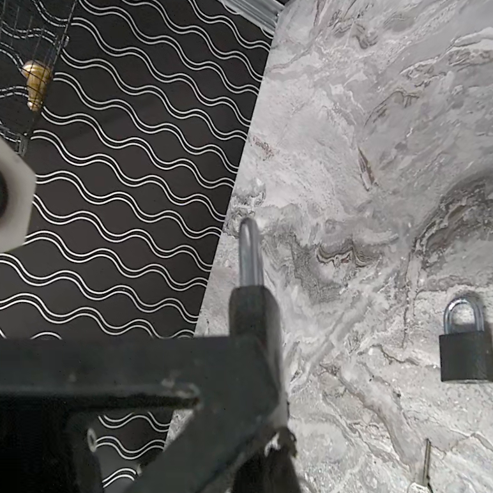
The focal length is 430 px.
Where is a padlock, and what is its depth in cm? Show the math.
Position in the image: (467, 358)
Opposite edges: (463, 294), (468, 382)
Size in the image = √((468 - 463)² + (382 - 294)²) = 88 px
Physical size ≈ 5.2 cm
Depth = focal length × physical size / size in the image = 430 × 5.2 / 88 = 25.4 cm
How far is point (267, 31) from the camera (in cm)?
76.8
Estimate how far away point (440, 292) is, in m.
0.304
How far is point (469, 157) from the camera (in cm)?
31.5
